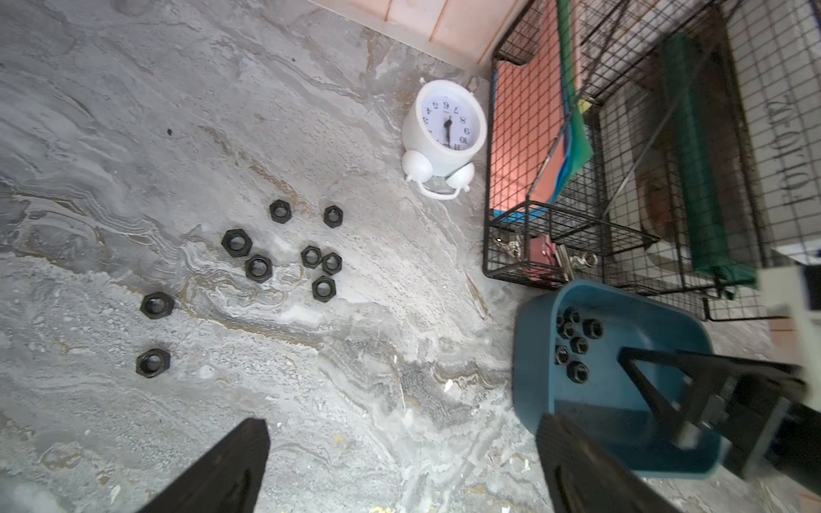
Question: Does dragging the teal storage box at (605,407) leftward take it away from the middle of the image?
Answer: no

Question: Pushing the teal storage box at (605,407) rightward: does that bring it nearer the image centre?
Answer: no

